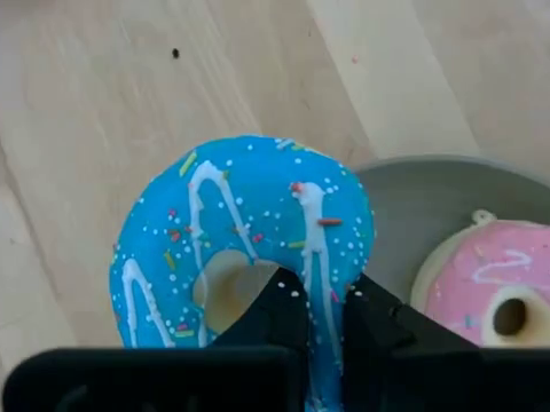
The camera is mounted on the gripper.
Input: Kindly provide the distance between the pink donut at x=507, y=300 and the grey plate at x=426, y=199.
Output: 5.5 cm
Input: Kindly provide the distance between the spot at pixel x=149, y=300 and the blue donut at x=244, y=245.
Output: 2.9 cm
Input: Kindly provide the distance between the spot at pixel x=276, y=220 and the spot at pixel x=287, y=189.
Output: 0.8 cm
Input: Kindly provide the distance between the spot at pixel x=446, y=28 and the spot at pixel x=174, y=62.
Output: 14.0 cm
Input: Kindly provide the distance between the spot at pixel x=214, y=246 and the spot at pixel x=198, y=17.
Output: 15.7 cm
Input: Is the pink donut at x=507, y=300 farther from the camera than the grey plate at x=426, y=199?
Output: No
